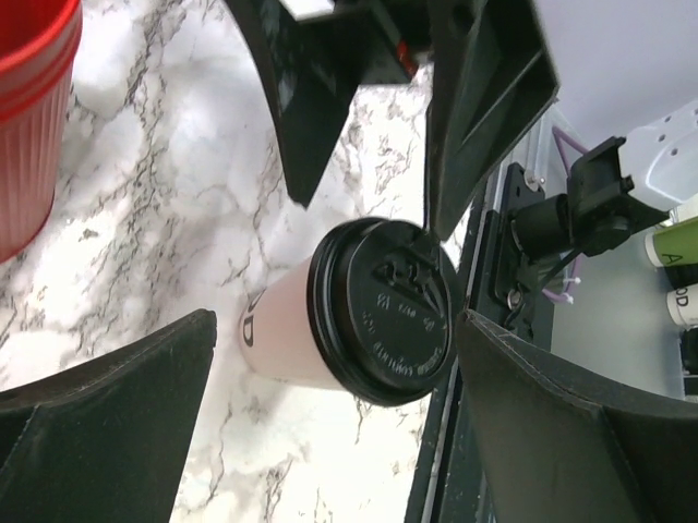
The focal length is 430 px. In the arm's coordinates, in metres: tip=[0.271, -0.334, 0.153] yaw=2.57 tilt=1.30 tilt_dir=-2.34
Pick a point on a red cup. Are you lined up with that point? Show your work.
Red cup: pixel (27, 78)
Spot straight below the gripper: (206, 365)
Gap right in the picture ≈ -0.098 m
Gap up in the picture ≈ 0.047 m
Picture right, in the arm's axes = (cos(yaw), sin(yaw)) = (cos(2.57), sin(2.57)) = (-0.841, 0.541)
Picture up, in the arm's axes = (-sin(yaw), cos(yaw)) = (-0.541, -0.841)
Move = gap right × picture right + gap up × picture up = -0.098 × (-0.841, 0.541) + 0.047 × (-0.541, -0.841) = (0.057, -0.093) m
Goal = tip + move = (0.271, -0.334) + (0.057, -0.093) = (0.328, -0.427) m
Length of the move = √(0.057² + (-0.093)²) = 0.109 m
Lined up (within 0.02 m)? 0.109 ≥ 0.02, so no
